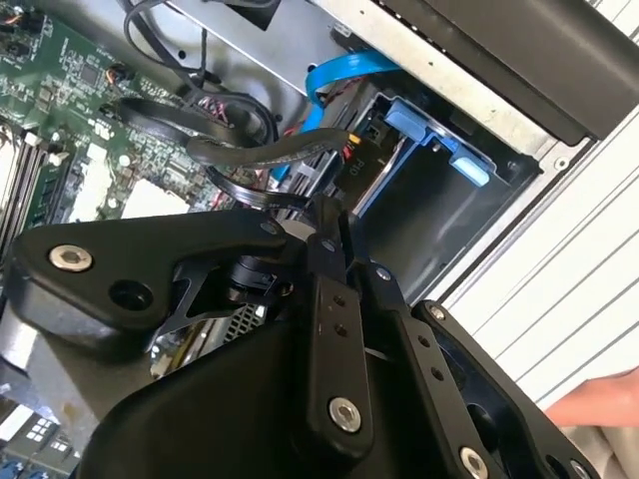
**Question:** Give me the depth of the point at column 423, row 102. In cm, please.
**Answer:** 15.3 centimetres

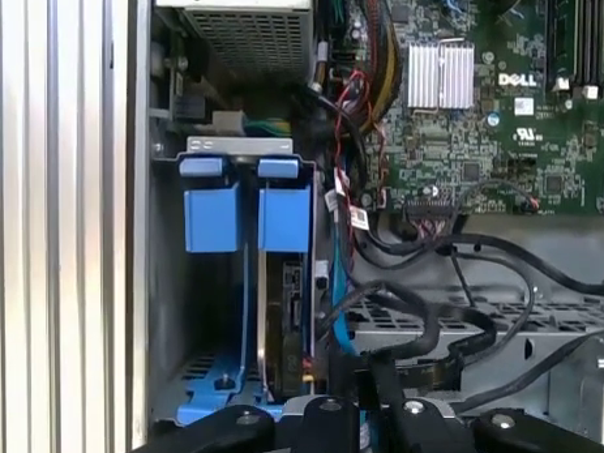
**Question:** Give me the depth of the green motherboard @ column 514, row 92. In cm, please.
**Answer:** 34.6 centimetres

